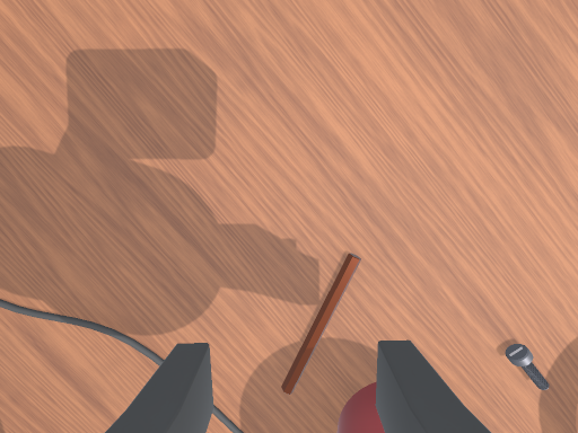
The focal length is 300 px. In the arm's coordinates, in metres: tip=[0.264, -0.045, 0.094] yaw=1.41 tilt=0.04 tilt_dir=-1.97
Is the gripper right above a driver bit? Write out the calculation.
Driver bit: at (321, 323)
Spot straight below the gripper: (297, 295)
Gap right in the picture ~ 0.011 m
Gap up in the picture ~ -0.011 m
Picture right, in the arm's axes = (cos(yaw), sin(yaw)) = (cos(1.41), sin(1.41)) = (0.160, 0.987)
Picture up, in the arm's axes = (-sin(yaw), cos(yaw)) = (-0.987, 0.160)
Move = gap right * picture right + gap up * picture up = 0.011 * (0.160, 0.987) + (-0.011) * (-0.987, 0.160) = (0.013, 0.009) m
Goal = tip + move = (0.264, -0.045) + (0.013, 0.009) = (0.277, -0.036) m
Distance to move = sqrt(0.013**2 + 0.009**2) = 0.016 m
Lined up (within 0.02 m)? 0.016 < 0.02, so yes
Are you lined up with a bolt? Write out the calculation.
Bolt: at (524, 360)
Spot straight below the gripper: (297, 295)
Gap right in the picture ~ 0.098 m
Gap up in the picture ~ -0.026 m
Picture right, in the arm's axes = (cos(yaw), sin(yaw)) = (cos(1.41), sin(1.41)) = (0.160, 0.987)
Picture up, in the arm's axes = (-sin(yaw), cos(yaw)) = (-0.987, 0.160)
Move = gap right * picture right + gap up * picture up = 0.098 * (0.160, 0.987) + (-0.026) * (-0.987, 0.160) = (0.041, 0.093) m
Goal = tip + move = (0.264, -0.045) + (0.041, 0.093) = (0.305, 0.048) m
Distance to move = sqrt(0.041**2 + 0.093**2) = 0.102 m
Lined up (within 0.02 m)? 0.102 >= 0.02, so no
